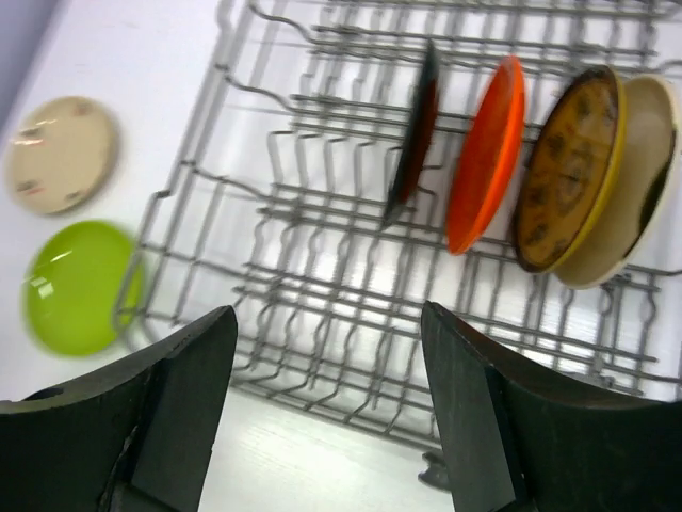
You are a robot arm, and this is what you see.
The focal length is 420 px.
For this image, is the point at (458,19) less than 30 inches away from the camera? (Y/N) Y.
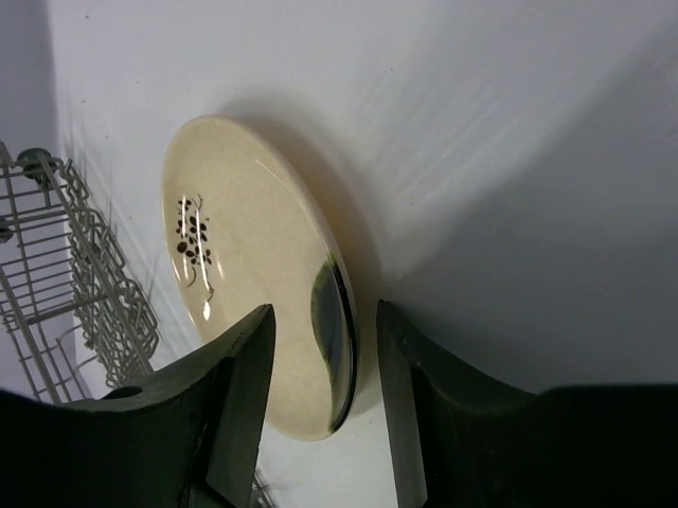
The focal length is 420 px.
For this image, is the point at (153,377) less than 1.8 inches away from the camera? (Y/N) N.
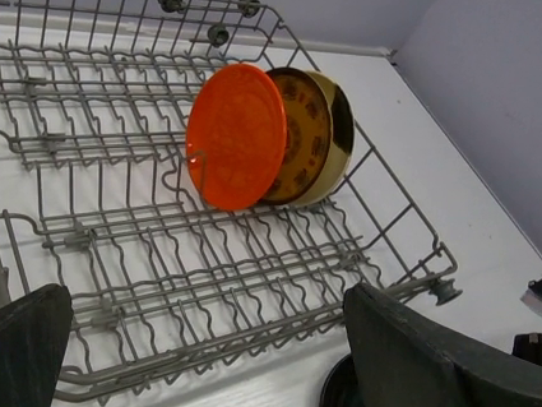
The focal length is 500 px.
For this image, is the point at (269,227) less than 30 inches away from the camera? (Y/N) Y.
